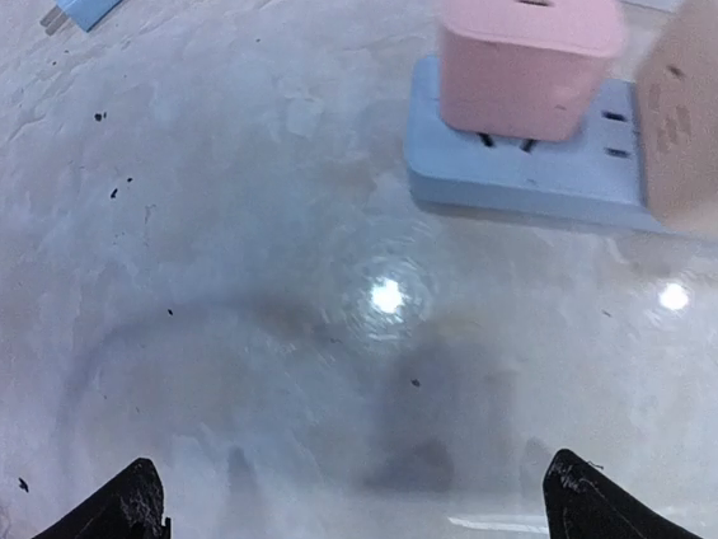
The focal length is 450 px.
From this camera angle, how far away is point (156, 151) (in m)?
0.166

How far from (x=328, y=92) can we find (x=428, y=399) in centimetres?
11.6

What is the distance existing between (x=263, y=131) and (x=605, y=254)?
13.1cm

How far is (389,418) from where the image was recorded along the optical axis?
0.452 ft

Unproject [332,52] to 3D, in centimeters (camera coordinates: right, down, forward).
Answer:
(-1.0, -8.6, 16.4)

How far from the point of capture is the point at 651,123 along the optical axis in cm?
10.4

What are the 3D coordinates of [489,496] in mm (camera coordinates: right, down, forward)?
(43, 74, 129)

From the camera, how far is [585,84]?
89mm

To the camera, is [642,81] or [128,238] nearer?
[642,81]

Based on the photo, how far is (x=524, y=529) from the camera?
4.94 inches

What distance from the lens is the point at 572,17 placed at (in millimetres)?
80

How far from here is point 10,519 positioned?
0.479 feet

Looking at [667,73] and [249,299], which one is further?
[249,299]

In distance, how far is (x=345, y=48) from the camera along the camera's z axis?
164 mm

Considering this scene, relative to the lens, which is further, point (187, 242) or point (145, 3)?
point (145, 3)

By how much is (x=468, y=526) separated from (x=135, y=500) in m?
0.103

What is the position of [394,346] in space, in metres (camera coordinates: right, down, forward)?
(0.011, 0.025, 0.142)

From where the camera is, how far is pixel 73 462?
5.81 inches

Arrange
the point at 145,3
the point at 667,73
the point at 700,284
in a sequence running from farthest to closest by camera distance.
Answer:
1. the point at 145,3
2. the point at 700,284
3. the point at 667,73

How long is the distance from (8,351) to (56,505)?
0.073m

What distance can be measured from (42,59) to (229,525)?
0.255 m

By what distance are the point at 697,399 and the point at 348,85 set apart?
0.571 feet

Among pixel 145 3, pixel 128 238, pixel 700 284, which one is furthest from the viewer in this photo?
pixel 145 3
